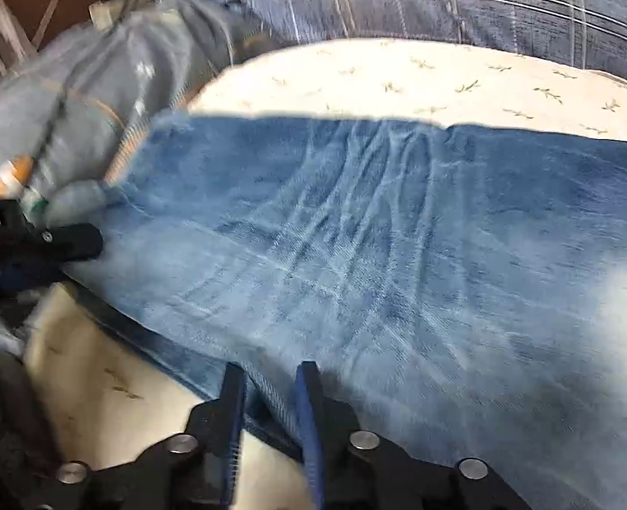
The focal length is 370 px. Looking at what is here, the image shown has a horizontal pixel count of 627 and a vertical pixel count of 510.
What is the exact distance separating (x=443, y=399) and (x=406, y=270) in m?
0.06

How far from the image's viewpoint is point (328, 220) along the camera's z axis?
18.1 centimetres

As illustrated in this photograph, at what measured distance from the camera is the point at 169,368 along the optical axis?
148mm

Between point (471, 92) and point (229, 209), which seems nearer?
point (229, 209)

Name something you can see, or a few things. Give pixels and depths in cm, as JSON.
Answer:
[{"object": "jeans", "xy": [406, 251], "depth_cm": 15.8}]

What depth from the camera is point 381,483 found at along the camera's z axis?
63 millimetres

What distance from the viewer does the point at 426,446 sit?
0.11m

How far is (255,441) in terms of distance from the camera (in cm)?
12.6

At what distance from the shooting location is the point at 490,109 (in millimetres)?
226

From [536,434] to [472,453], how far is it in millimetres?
26

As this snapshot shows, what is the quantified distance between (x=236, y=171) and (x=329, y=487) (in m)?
0.19

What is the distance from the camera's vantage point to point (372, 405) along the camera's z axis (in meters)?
0.12

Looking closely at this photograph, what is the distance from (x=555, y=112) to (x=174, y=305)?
0.28 metres

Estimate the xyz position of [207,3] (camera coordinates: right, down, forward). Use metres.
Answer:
(-0.140, -0.371, 0.424)

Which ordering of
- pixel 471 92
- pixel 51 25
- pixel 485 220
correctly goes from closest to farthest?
pixel 485 220, pixel 471 92, pixel 51 25

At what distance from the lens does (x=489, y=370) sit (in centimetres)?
11.9

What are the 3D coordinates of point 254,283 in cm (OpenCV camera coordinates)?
(-2.8, 1.3, 16.8)

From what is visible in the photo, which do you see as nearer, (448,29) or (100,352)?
(100,352)
